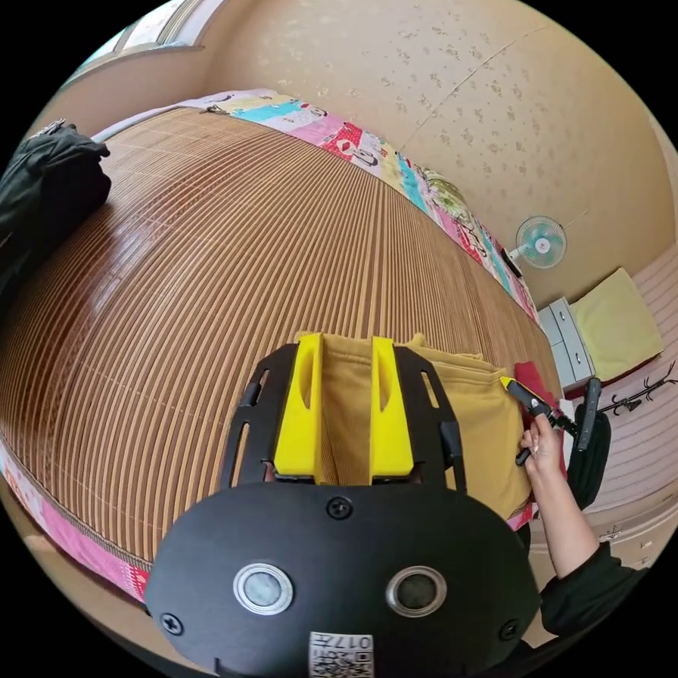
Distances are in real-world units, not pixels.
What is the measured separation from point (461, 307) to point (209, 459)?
21.90 inches

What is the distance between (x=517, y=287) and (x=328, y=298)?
4.545 ft

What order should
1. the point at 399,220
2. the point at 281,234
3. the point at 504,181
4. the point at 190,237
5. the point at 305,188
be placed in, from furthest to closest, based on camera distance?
the point at 504,181
the point at 399,220
the point at 305,188
the point at 281,234
the point at 190,237

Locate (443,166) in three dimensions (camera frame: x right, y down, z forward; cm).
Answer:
(65.4, -112.3, 101.4)

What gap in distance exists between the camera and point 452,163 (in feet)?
3.208

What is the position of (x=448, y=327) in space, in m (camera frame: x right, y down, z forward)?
(0.222, -0.024, 0.402)

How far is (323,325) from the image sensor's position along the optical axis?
24.7 cm

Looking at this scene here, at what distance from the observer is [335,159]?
0.508 metres

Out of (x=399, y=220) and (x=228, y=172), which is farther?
(x=399, y=220)

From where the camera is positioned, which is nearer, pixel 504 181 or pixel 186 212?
pixel 186 212

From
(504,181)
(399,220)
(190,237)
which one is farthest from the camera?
(504,181)

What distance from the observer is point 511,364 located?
0.514m

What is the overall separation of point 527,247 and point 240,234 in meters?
1.766

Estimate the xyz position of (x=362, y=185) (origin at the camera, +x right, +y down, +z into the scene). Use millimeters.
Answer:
(60, -414, 493)

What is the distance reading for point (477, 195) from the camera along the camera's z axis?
1111mm

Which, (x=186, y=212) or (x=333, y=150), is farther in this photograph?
(x=333, y=150)

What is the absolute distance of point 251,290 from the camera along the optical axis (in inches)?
8.82

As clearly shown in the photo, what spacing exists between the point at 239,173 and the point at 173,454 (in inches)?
17.12

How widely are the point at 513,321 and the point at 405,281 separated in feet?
2.147

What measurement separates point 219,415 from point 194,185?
0.348m

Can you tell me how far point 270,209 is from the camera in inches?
11.60

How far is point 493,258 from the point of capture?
0.975 m

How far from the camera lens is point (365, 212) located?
16.70 inches
